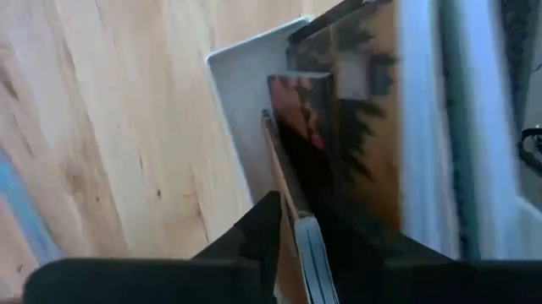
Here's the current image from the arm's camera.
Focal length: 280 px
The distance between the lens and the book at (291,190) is 0.11m.
